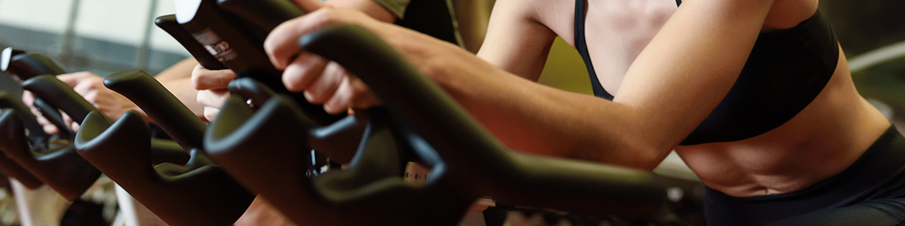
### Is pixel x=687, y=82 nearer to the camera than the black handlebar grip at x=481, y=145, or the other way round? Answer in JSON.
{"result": "black handlebar grip at x=481, y=145"}

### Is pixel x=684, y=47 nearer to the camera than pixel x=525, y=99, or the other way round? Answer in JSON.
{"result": "pixel x=525, y=99"}

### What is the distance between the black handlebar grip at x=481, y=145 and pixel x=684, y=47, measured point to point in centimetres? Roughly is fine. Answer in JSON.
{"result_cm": 44}

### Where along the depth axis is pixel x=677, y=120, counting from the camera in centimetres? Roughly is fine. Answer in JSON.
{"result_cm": 91}

